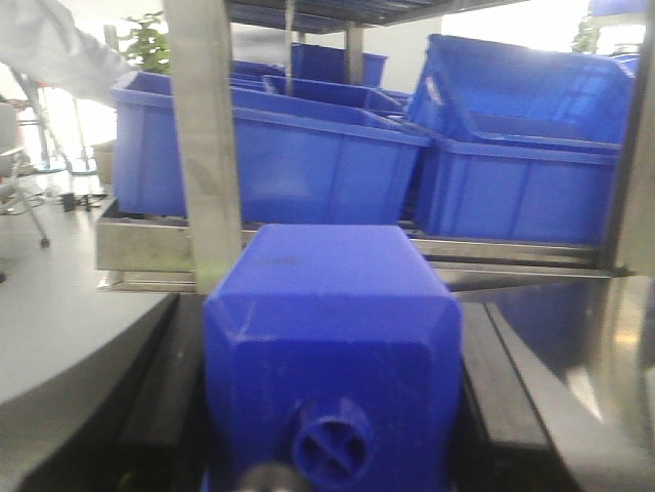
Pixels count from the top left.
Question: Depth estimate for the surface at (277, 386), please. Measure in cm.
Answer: 7.9

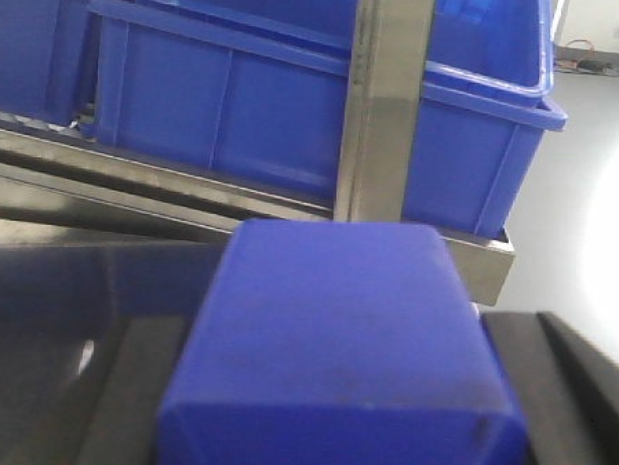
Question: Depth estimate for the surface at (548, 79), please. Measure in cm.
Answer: 62.7

